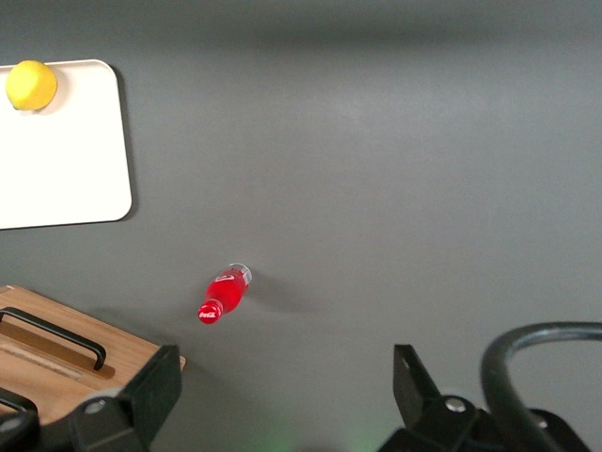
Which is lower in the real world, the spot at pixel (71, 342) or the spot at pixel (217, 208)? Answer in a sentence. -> The one that's lower is the spot at pixel (217, 208).
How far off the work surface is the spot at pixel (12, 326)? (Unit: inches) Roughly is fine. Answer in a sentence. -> Measured up from the work surface, the spot at pixel (12, 326) is at 5 inches.
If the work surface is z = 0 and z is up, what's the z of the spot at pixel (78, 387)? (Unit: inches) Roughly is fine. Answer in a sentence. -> Relative to the work surface, the height of the spot at pixel (78, 387) is 7 inches.
